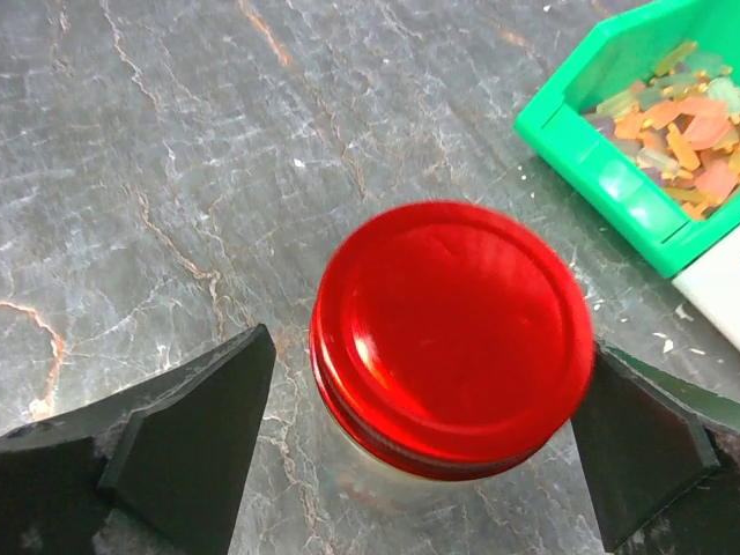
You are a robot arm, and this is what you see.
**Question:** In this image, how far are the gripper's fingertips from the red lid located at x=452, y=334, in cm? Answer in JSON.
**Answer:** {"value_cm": 4.4}

